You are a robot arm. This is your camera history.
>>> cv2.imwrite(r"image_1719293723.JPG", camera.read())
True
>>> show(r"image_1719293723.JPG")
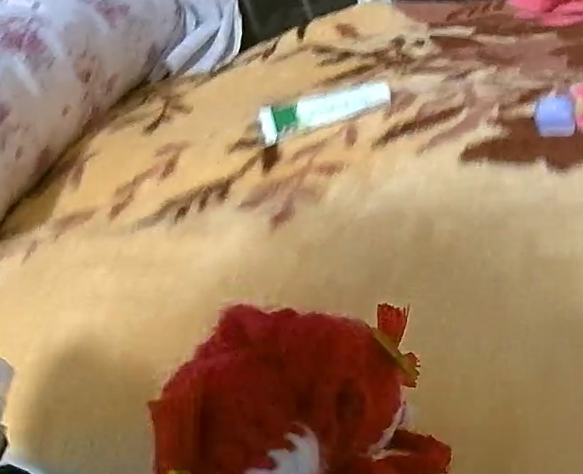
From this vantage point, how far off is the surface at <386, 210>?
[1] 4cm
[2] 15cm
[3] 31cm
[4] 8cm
[3] 31cm
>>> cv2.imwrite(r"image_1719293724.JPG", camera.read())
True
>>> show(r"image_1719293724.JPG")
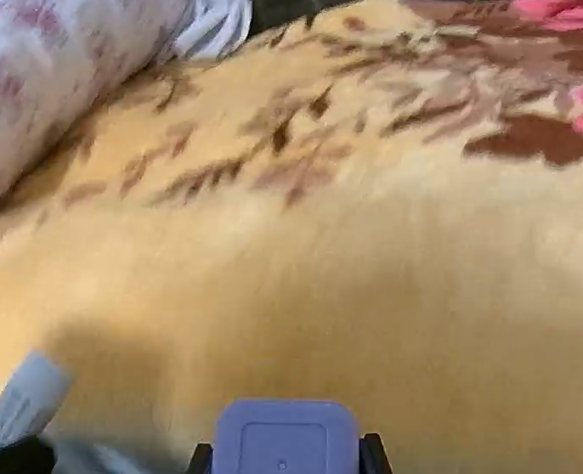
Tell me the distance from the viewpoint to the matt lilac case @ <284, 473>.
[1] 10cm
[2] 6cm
[1] 10cm
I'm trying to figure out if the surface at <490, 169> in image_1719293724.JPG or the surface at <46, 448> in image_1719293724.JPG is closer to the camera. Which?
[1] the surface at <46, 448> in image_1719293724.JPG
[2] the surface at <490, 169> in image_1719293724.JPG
[1] the surface at <46, 448> in image_1719293724.JPG
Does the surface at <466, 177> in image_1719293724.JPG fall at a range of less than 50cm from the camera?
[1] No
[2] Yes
[2] Yes
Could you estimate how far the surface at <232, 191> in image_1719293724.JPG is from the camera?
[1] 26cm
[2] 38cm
[2] 38cm
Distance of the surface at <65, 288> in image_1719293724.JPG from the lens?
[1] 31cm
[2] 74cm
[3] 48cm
[1] 31cm
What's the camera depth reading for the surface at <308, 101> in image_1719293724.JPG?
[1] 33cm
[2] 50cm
[2] 50cm
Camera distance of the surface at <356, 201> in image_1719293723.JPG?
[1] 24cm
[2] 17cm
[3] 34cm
[3] 34cm
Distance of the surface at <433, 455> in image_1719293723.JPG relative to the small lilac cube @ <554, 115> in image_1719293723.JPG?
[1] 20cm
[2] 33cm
[2] 33cm
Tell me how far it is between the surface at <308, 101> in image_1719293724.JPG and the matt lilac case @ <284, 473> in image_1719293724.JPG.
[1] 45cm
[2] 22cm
[1] 45cm
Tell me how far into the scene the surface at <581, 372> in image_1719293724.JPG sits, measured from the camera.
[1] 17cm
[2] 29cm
[1] 17cm
